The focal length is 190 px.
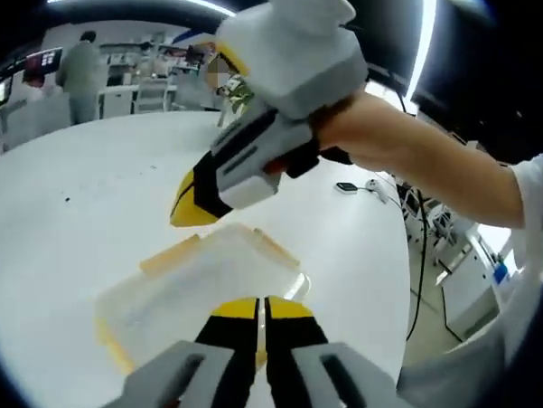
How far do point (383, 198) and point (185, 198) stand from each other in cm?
78.3

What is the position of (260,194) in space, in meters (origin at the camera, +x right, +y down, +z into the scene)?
(-0.006, -0.006, 0.107)

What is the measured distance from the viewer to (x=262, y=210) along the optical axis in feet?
1.211

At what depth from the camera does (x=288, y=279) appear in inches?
9.93

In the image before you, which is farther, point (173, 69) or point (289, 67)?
point (173, 69)

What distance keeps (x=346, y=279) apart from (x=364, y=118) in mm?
275

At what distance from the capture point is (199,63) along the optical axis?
3.181 m

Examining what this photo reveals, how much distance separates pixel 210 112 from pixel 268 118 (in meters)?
1.118

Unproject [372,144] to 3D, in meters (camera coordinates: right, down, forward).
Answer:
(0.058, -0.034, 0.095)

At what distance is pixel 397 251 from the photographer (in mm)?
418

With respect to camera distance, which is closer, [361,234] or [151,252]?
[151,252]

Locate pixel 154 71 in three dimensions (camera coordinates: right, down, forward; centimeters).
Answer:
(-238.5, -282.5, 269.5)

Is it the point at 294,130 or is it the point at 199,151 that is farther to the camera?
the point at 199,151

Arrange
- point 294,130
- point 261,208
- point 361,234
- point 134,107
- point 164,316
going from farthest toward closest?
point 134,107 > point 361,234 > point 261,208 > point 164,316 > point 294,130

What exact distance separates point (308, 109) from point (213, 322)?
0.113 meters

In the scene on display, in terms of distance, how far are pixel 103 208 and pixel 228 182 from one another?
10.62 inches

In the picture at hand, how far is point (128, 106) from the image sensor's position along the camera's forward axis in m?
1.788

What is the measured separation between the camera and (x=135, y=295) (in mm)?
152

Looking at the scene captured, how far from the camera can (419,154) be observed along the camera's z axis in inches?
3.30

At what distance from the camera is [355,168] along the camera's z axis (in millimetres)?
1013

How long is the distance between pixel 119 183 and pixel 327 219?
0.453 metres

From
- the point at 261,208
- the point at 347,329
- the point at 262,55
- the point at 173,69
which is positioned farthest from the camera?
the point at 173,69

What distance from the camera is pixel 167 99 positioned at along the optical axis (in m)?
2.251
